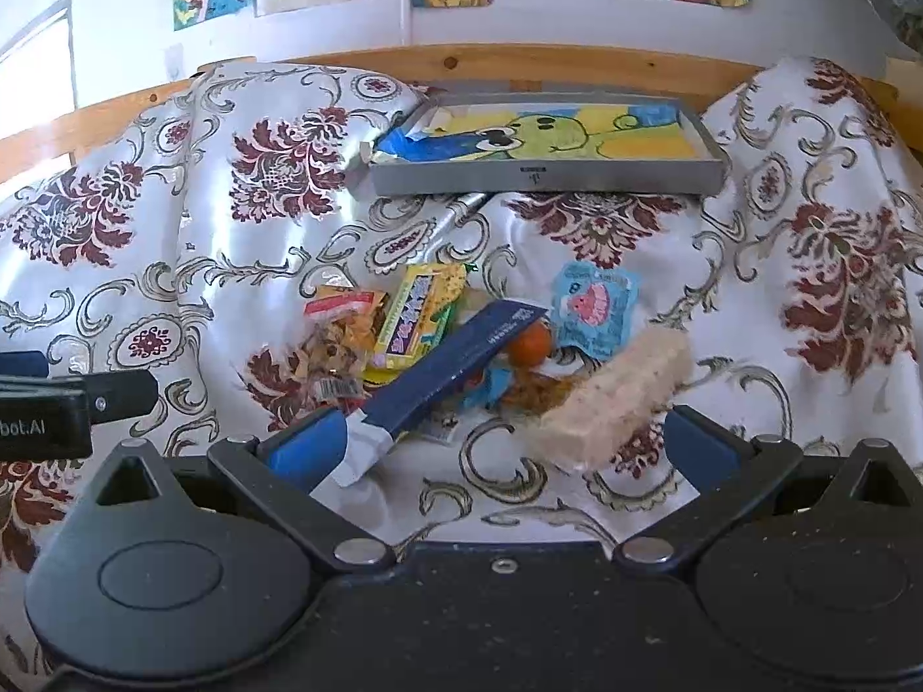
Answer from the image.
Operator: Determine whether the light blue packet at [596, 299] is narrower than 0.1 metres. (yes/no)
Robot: Yes.
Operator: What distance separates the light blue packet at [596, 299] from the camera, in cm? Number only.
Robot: 37.4
